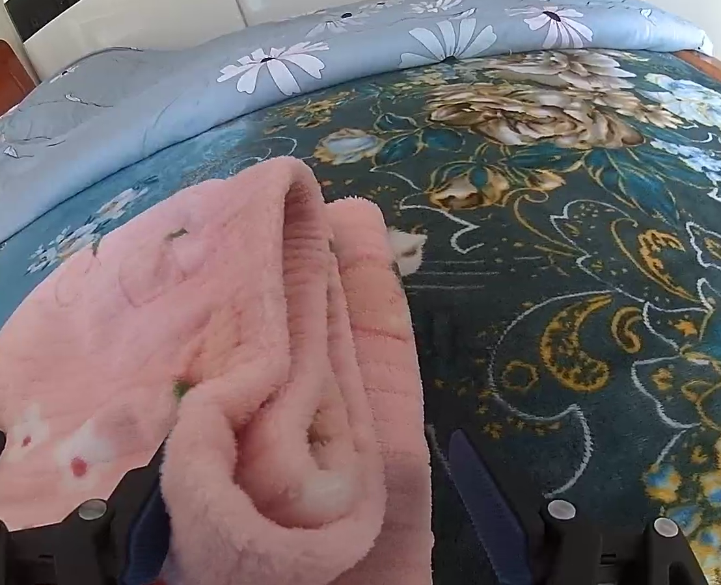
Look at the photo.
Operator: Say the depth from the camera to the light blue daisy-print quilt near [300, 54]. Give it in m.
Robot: 0.527 meters
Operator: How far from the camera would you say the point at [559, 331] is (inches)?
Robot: 7.3 inches
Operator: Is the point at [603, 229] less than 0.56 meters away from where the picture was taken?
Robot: yep
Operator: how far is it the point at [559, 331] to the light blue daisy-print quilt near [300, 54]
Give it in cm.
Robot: 54.8 centimeters
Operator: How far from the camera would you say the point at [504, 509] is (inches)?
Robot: 2.9 inches
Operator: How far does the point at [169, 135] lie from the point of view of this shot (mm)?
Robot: 536 millimeters
